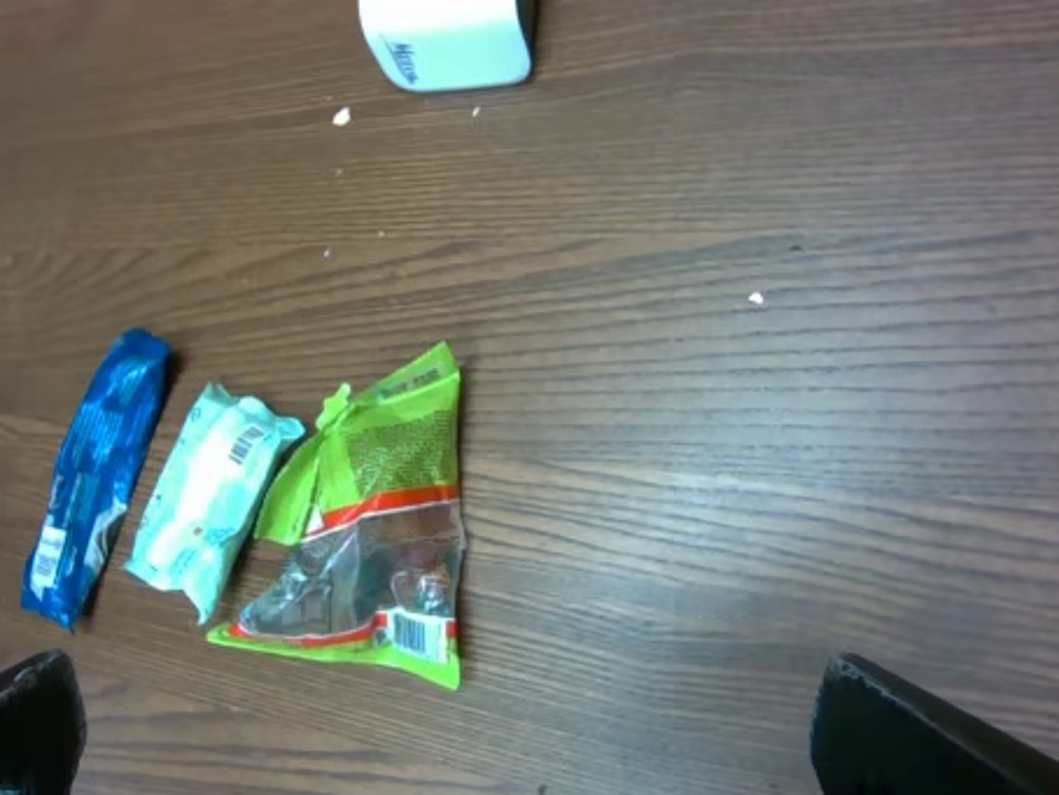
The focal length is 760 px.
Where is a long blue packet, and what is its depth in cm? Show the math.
Position in the image: (101, 458)
Edge pixels: (43, 615), (146, 332)
Span in the image = √((146 - 43)² + (615 - 332)²) = 301 px
Actual span ≈ 19.0 cm
Distance from the camera = focal length · actual span / span in the image = 760 · 19.0 / 301 = 48.0 cm
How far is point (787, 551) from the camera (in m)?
0.348
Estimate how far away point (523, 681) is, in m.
0.385
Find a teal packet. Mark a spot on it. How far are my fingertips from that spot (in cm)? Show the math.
Where the fingertips would meet: pixel (441, 693), depth ≈ 9.5 cm
Teal packet: pixel (234, 439), depth ≈ 43.5 cm
Ahead = object depth - fingertip depth = 43.5 - 9.5 = 34.0 cm
Right of the fingertips ≈ -12.0 cm
Down from the fingertips ≈ -2.1 cm
Distance = √(ahead² + right² + down²) = √(34.0² + (-12.0)² + (-2.1)²) = 36.1 cm
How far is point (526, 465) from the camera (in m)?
0.400
